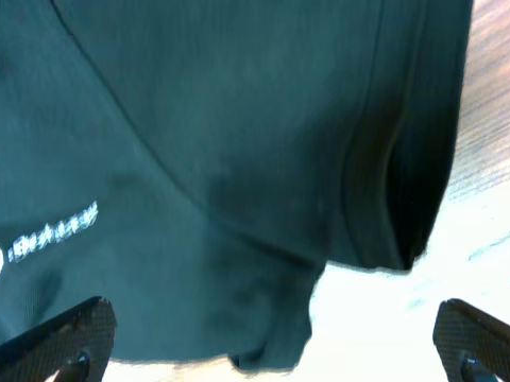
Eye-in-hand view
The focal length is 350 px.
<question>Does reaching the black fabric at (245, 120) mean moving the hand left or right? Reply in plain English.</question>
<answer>Confirmed: left.</answer>
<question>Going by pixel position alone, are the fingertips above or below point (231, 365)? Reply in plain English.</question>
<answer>The fingertips appear above point (231, 365) in the picture.</answer>
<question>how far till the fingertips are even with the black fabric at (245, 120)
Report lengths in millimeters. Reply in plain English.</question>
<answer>Estimated 72 millimetres.</answer>
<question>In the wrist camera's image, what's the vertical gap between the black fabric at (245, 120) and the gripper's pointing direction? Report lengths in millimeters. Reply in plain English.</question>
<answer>Just 37 millimetres up.</answer>
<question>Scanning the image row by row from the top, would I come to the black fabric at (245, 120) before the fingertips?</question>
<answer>Yes.</answer>
